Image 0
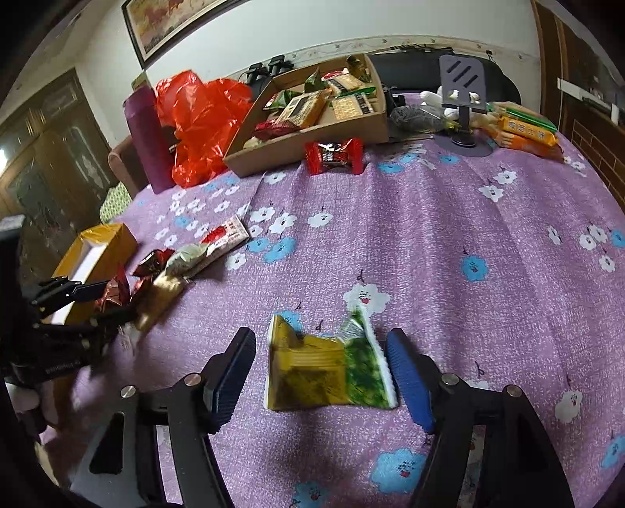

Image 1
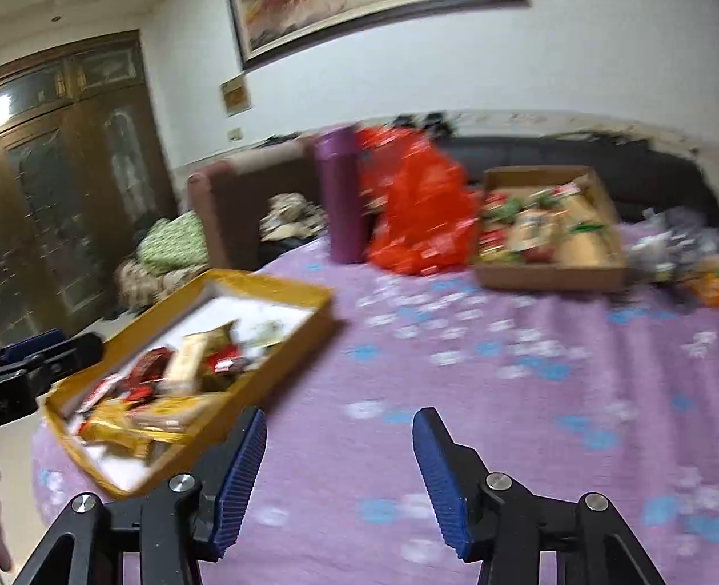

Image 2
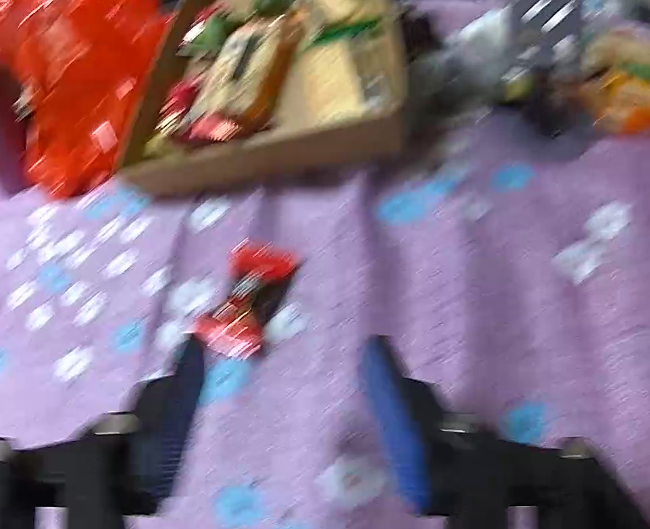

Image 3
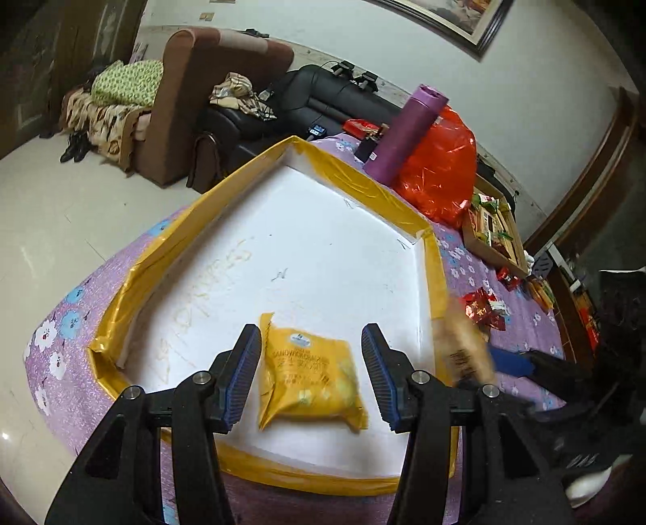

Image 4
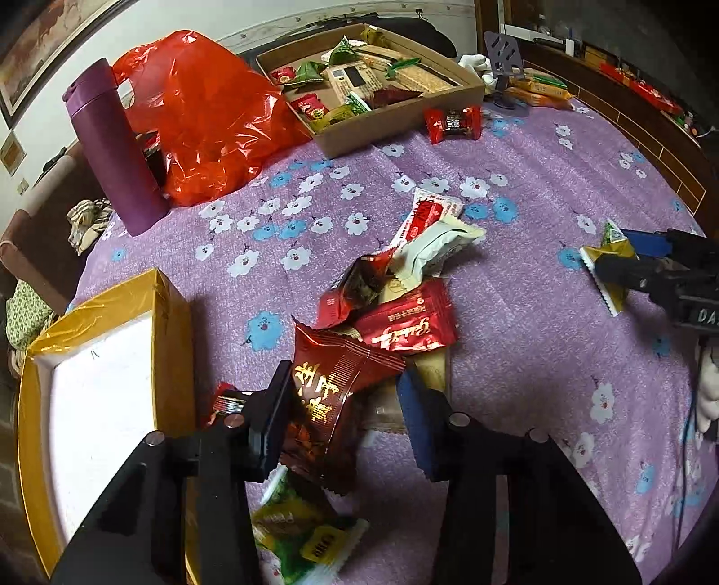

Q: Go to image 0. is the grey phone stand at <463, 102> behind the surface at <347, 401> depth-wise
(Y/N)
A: Y
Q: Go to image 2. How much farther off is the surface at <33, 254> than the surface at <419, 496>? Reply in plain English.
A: My estimate is 22.4 centimetres.
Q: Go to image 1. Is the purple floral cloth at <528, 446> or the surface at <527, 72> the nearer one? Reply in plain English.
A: The purple floral cloth at <528, 446> is the nearer one.
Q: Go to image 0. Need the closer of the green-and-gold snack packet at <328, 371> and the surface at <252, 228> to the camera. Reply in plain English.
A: The green-and-gold snack packet at <328, 371> is nearer the lens.
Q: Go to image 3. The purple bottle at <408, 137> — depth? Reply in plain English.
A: About 37.9 centimetres from the camera.
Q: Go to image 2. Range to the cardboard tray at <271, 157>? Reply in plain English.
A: 24.5 centimetres or so.
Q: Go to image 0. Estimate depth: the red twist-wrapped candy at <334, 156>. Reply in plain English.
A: It's roughly 22.3 centimetres from the lens.
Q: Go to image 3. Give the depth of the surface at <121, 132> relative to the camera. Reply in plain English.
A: Roughly 98.3 centimetres from the viewpoint.
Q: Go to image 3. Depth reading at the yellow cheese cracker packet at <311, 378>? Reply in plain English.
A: Maybe 12.4 centimetres.
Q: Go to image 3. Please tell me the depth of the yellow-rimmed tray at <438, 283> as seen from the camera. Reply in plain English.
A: That's 24.7 centimetres.
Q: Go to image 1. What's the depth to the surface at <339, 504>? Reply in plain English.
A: 21.0 centimetres, roughly.
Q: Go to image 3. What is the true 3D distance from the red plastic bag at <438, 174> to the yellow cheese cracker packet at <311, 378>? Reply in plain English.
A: Close to 44.7 centimetres.
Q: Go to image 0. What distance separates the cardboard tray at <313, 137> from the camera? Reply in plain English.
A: Depth: 22.6 centimetres.
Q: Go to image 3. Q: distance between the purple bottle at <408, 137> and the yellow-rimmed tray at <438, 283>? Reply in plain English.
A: It comes to 28.1 centimetres.
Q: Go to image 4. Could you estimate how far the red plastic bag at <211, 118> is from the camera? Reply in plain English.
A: The camera is 21.7 centimetres from the red plastic bag at <211, 118>.
